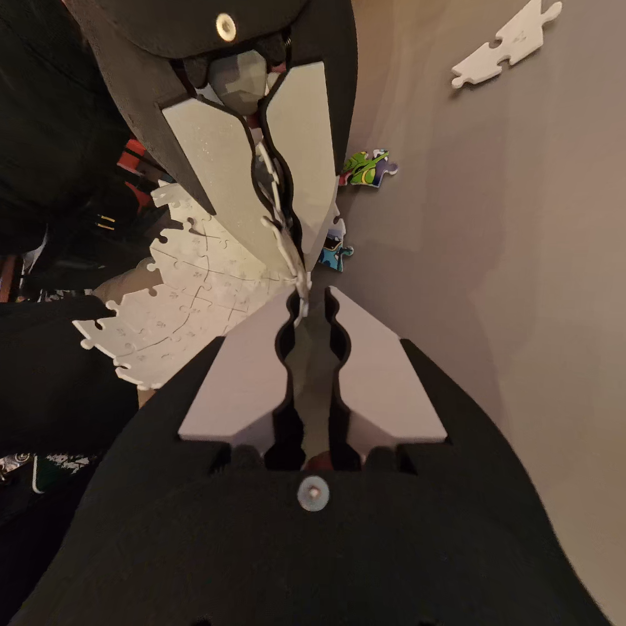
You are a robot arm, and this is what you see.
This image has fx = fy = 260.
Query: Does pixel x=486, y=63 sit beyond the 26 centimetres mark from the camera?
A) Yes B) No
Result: B) No
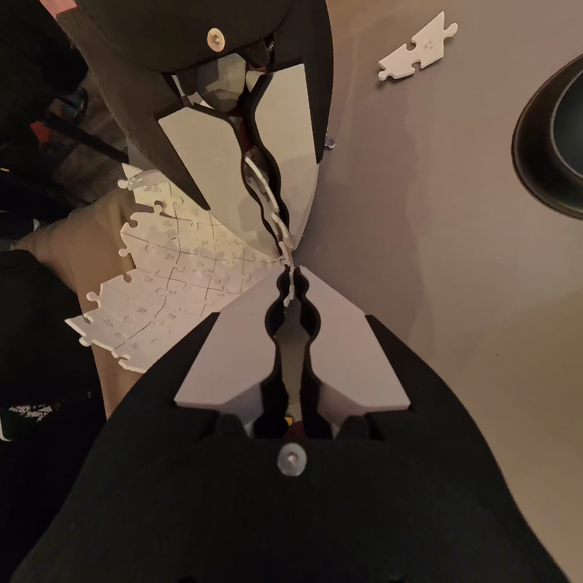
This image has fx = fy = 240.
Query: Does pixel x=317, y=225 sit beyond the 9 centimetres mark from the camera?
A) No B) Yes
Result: B) Yes
